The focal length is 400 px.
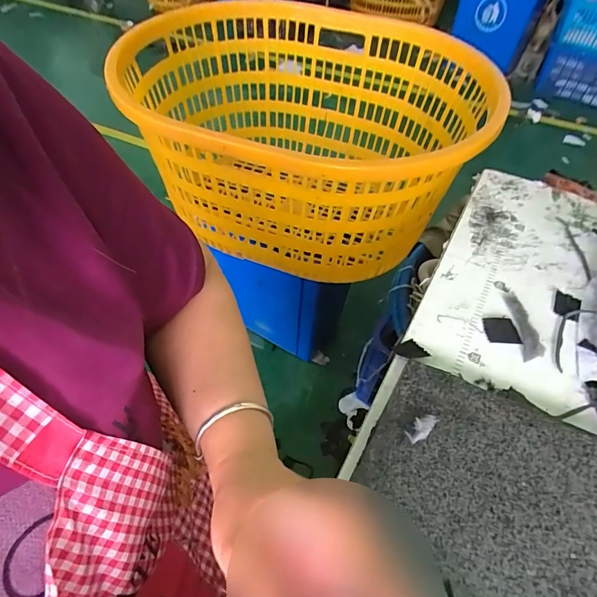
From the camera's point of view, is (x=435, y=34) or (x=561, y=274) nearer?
(x=561, y=274)

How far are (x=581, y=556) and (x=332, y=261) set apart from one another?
0.526m

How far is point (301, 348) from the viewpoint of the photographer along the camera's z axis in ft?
3.974

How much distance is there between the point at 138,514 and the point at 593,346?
0.409 m

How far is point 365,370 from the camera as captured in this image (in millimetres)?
1030

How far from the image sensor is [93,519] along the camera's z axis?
0.195 m

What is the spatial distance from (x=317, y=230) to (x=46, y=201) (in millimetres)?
501

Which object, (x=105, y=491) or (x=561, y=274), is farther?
(x=561, y=274)

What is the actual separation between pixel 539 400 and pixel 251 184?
45.5cm

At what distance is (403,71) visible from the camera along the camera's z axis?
82.8cm

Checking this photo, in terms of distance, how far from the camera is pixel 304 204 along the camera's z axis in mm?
609

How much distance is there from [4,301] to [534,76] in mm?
2922

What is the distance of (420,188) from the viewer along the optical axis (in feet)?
1.952

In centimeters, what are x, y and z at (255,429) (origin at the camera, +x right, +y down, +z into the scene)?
(-2.8, 8.6, 25.7)

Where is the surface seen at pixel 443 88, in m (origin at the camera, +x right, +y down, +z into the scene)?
(0.263, -0.382, 0.777)

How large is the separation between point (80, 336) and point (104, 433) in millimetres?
51

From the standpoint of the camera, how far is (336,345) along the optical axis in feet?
4.177

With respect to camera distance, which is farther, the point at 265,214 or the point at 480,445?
the point at 265,214

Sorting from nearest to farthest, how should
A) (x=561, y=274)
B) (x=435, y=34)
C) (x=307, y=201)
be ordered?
(x=561, y=274)
(x=307, y=201)
(x=435, y=34)

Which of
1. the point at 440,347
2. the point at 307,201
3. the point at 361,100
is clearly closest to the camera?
the point at 440,347

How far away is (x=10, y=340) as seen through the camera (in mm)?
169

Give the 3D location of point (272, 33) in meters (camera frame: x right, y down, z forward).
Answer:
(-0.059, -0.577, 0.923)

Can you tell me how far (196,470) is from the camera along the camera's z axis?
1.206 ft
